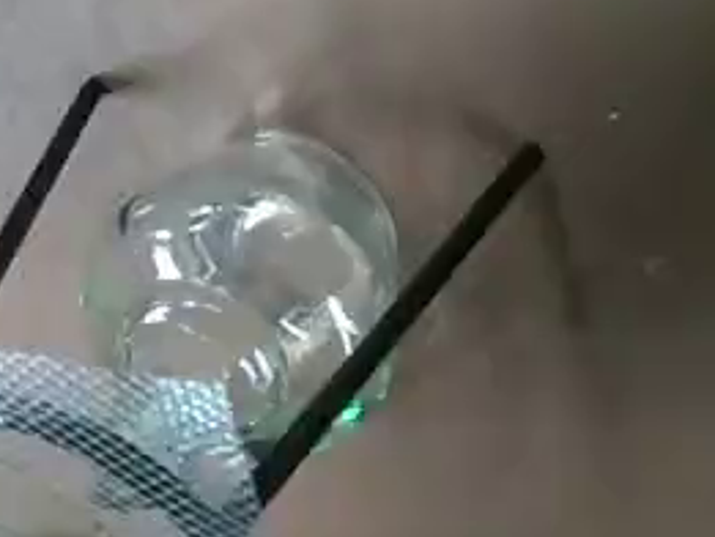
| farther target (the point at (154, 395), the point at (58, 56)) | point at (58, 56) |
| distance the point at (58, 56) to the point at (508, 23) (mm) | 114 |
| the point at (508, 23) depth estimate (mm) | 237 |
| the point at (593, 305) depth estimate (mm) | 268 |
| estimated depth of the point at (571, 316) (mm) | 271 |
| the point at (261, 121) range from camera (mm) | 266 |
| depth to the point at (261, 420) (mm) | 238 |
